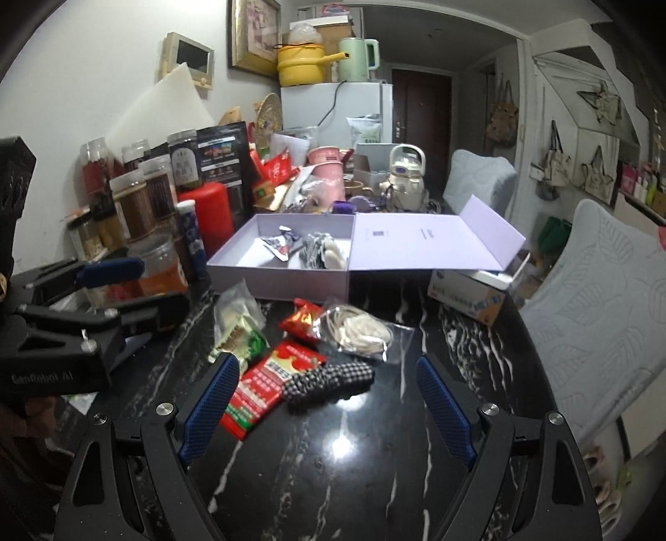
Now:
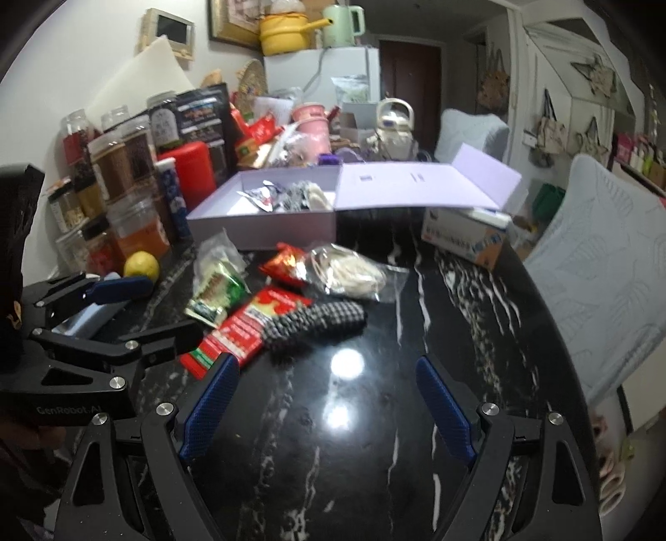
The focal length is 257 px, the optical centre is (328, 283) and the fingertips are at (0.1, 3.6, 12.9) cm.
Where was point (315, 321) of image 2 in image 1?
[330, 380]
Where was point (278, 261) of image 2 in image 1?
[296, 319]
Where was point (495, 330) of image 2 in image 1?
[488, 386]
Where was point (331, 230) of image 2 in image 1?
[344, 288]
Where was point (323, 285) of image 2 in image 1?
[336, 343]
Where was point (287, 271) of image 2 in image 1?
[304, 329]
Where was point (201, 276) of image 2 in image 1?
[222, 326]
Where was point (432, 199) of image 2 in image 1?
[439, 261]
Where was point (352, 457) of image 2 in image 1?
[357, 495]
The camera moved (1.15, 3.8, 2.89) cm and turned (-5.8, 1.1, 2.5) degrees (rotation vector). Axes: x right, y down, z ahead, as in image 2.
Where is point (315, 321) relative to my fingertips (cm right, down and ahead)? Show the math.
Same point in image 1: (330, 380)
Lens distortion: too large to triangulate
Depth ~ 22.1 cm
Right of the camera = (x - centre x) * depth / focal length = (315 - 328) * 22.1 / 257 = -1.1 cm
Down from the camera = (y - centre y) * depth / focal length = (321 - 283) * 22.1 / 257 = 3.3 cm
From the fingertips = (right, down, depth) - fingertips = (-1.1, 3.3, 22.1) - (0.1, 3.6, 12.9) = (-1.2, -0.3, 9.2) cm
Between the fingers? no
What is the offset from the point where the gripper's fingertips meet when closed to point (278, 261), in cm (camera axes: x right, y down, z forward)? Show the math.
Same point in image 1: (296, 319)
Lens distortion: small
Corrected for the turn = (296, 319) rotated by (5.8, -1.1, -2.5) degrees = (292, 294)
Parallax in y = 294 - 261 = 33 px
Pixels from centre = 294 - 283 = 11 px
Depth = (focal length * move down - pixels from centre * move ahead) / parallax = (257 * 3.8 - 11 * 2.89) / 33 = (976.6 - 31.79) / 33 = 944.81 / 33 = 28.6 cm
Right of the camera = (x - centre x) * depth / focal length = (278 - 328) * 28.6 / 257 = -5.6 cm
Down from the camera = (y - centre y) * depth / focal length = (261 - 283) * 28.6 / 257 = -2.4 cm
From the fingertips = (right, down, depth) - fingertips = (-5.6, -2.4, 28.6) - (0.1, 3.6, 12.9) = (-5.7, -6.0, 15.7) cm
Between the fingers? no
